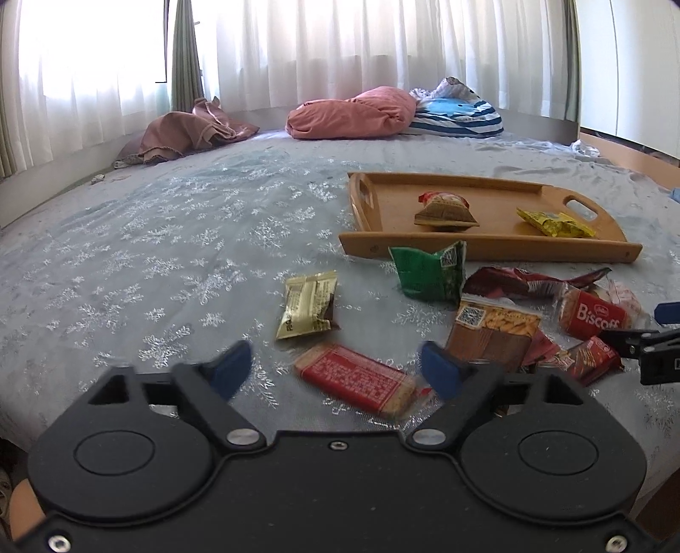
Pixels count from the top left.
| the point at x=402, y=108 distance from viewpoint (inches) | 43.5 |
| distance camera to the red bar seen at x=357, y=379 (inches) | 6.2 |
| the bed seen at x=170, y=238 or the point at x=459, y=120 in front | bed seen at x=170, y=238 |
